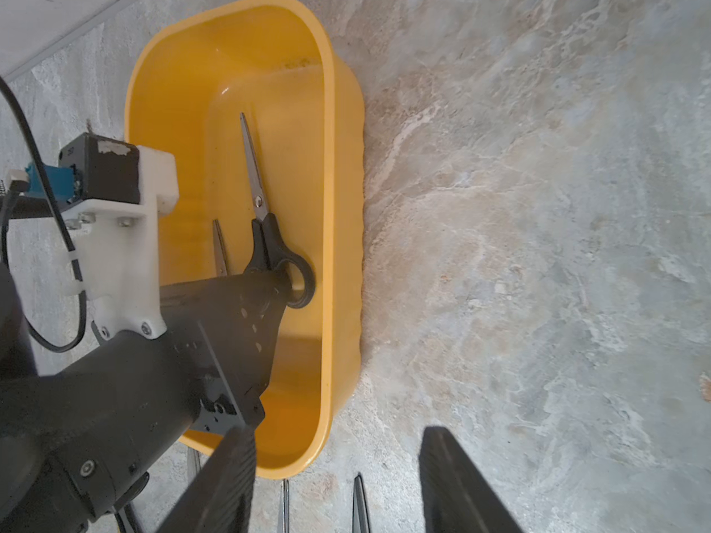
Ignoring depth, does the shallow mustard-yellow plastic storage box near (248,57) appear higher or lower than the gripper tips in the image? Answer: Higher.
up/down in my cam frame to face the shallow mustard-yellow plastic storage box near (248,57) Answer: Up.
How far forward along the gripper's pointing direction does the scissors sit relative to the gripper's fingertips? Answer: 17 cm.
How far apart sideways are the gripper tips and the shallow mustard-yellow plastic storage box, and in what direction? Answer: Left by 6 cm.
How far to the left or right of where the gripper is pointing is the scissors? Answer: Left by 5 cm.
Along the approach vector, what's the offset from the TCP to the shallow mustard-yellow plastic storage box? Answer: 23 cm.
